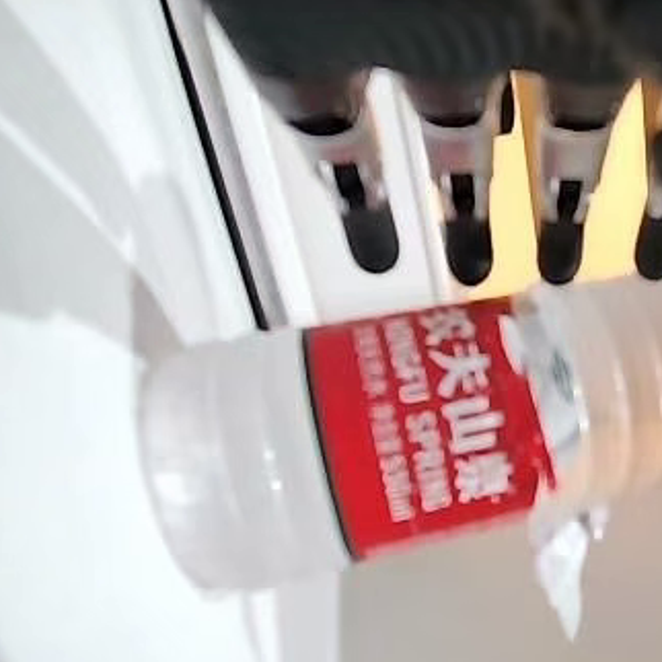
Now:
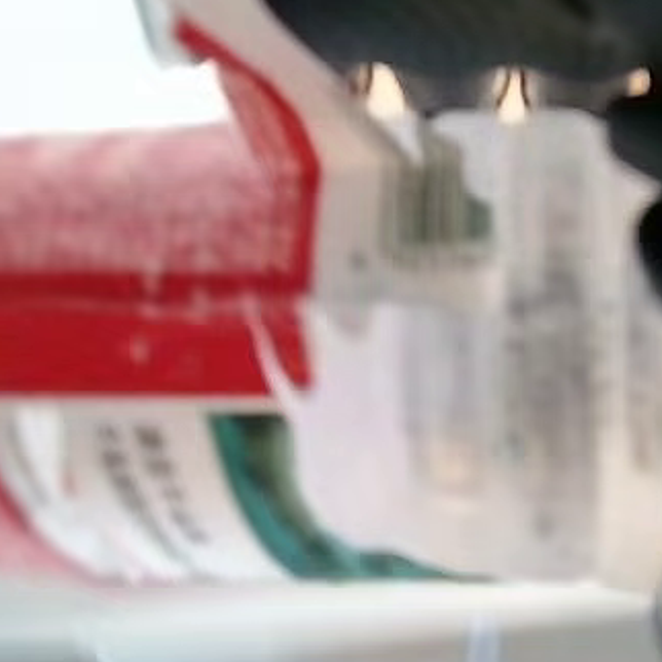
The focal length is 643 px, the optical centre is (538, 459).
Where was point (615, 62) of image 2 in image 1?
on the gripper
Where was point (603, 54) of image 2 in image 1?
on the gripper
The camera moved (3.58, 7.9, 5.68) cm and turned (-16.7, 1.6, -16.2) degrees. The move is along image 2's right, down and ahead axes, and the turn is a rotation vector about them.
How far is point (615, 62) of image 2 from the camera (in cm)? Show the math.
Same point in image 1: it moves with the camera, so can't triangulate
Estimated depth ≈ 7.4 cm
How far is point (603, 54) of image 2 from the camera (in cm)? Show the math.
Same point in image 1: it moves with the camera, so can't triangulate
Estimated depth ≈ 7.3 cm
